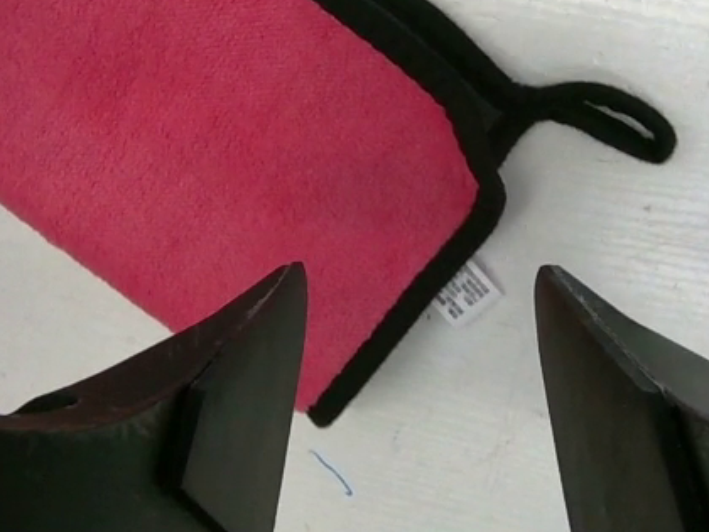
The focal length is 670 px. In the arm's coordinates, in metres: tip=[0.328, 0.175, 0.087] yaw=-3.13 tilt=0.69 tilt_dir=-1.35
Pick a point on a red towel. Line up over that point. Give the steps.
Red towel: at (92, 46)
Spot straight below the gripper: (459, 211)
Error right in the image ≈ -0.126 m
Error up in the image ≈ 0.054 m
Image right, in the arm's axes = (cos(yaw), sin(yaw)) = (cos(-3.13), sin(-3.13)) = (-1.000, -0.012)
Image up, in the arm's axes = (-sin(yaw), cos(yaw)) = (0.012, -1.000)
Move = error right × image right + error up × image up = -0.126 × (-1.000, -0.012) + 0.054 × (0.012, -1.000) = (0.127, -0.052) m
New position = tip + move = (0.328, 0.175) + (0.127, -0.052) = (0.455, 0.123) m
Length of the move = √(0.127² + (-0.052)²) = 0.137 m
Lined up before the move (within 0.02 m)? 0.137 ≥ 0.02, so no
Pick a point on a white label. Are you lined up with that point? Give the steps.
White label: at (470, 293)
Spot straight below the gripper: (459, 211)
Error right in the image ≈ 0.004 m
Error up in the image ≈ -0.029 m
Image right, in the arm's axes = (cos(yaw), sin(yaw)) = (cos(-3.13), sin(-3.13)) = (-1.000, -0.012)
Image up, in the arm's axes = (-sin(yaw), cos(yaw)) = (0.012, -1.000)
Move = error right × image right + error up × image up = 0.004 × (-1.000, -0.012) + (-0.029) × (0.012, -1.000) = (-0.004, 0.029) m
New position = tip + move = (0.328, 0.175) + (-0.004, 0.029) = (0.324, 0.204) m
Length of the move = √((-0.004)² + 0.029²) = 0.029 m
Lined up (within 0.02 m)? 0.029 ≥ 0.02, so no
